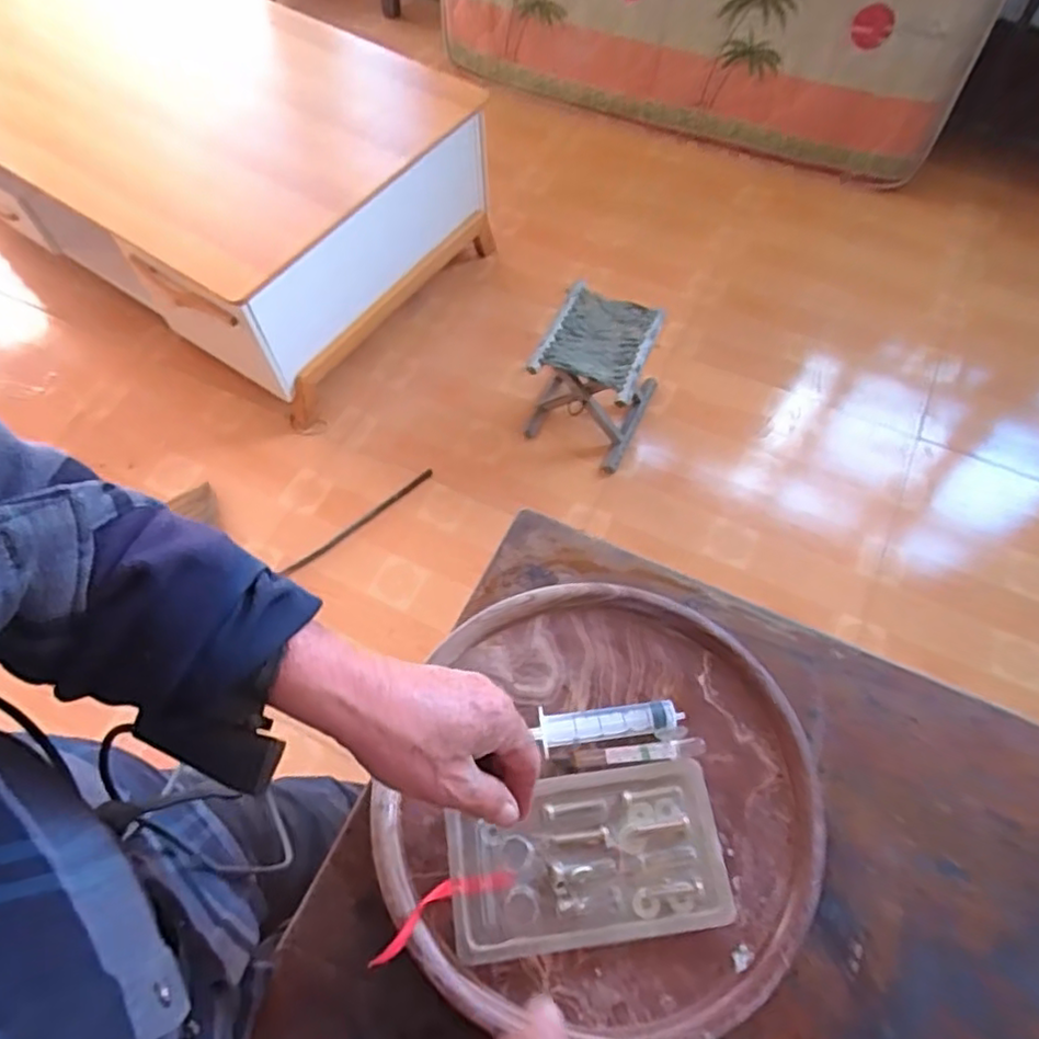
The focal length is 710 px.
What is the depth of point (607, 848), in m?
0.465
